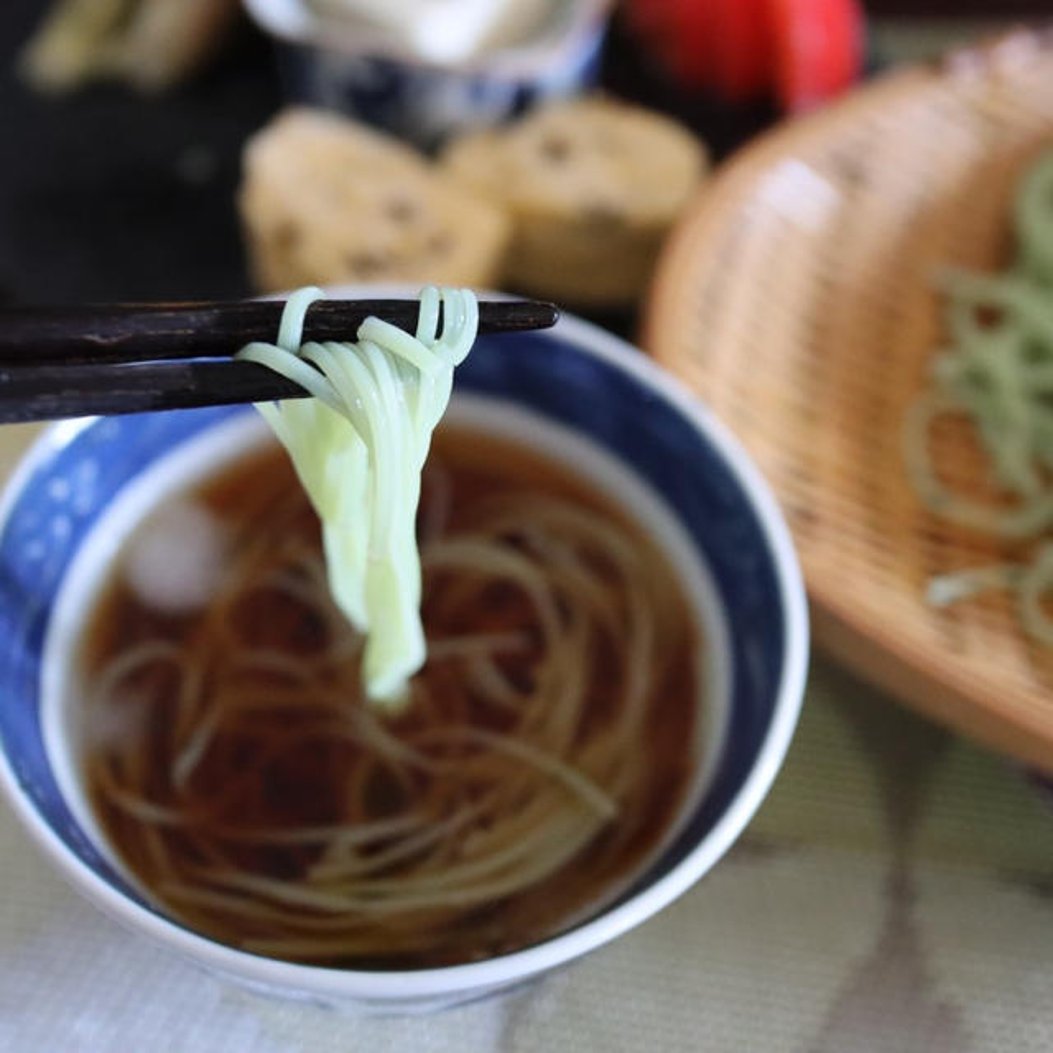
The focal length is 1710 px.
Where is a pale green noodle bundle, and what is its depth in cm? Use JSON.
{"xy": [371, 459], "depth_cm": 21.0}
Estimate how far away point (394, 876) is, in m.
0.23
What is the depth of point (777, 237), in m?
0.30
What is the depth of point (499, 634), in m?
0.26
